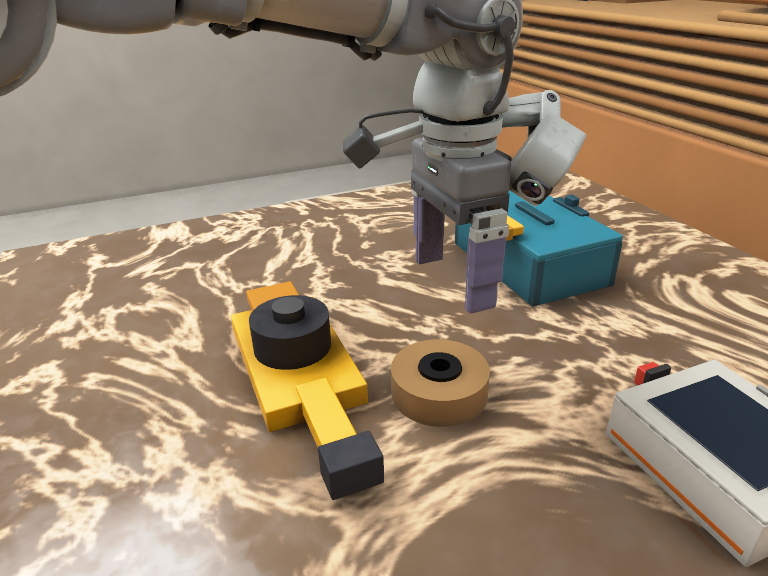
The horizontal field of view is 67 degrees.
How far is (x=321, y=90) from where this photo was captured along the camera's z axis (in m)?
3.428

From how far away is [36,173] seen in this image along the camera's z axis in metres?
3.049

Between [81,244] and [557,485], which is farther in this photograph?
[81,244]

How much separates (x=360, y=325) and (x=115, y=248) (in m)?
0.488

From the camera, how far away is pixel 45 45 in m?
0.287

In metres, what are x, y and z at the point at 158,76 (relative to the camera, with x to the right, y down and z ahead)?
(-1.182, -1.109, 3.062)

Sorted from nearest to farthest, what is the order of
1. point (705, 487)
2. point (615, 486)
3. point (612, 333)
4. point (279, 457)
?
point (705, 487) < point (615, 486) < point (279, 457) < point (612, 333)

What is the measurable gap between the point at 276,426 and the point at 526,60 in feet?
5.743

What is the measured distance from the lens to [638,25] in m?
1.546

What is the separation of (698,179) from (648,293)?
69.9 centimetres

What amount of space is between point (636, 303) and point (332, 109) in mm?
2992

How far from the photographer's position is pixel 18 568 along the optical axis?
1.551ft

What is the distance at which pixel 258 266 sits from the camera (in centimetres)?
91.6

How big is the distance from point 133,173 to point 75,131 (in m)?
0.345

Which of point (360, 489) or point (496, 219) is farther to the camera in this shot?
point (360, 489)

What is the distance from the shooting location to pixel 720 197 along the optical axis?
1316 millimetres

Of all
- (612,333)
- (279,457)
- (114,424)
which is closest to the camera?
(279,457)

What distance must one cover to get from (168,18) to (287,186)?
10.231ft

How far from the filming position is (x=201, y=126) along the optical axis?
3.260 m

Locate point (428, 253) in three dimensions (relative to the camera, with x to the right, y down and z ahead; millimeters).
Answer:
(46, -36, 607)

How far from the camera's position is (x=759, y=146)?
123.0 cm

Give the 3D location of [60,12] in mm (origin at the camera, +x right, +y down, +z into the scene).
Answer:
(-158, -135, 286)

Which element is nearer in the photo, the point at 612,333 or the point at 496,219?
the point at 496,219
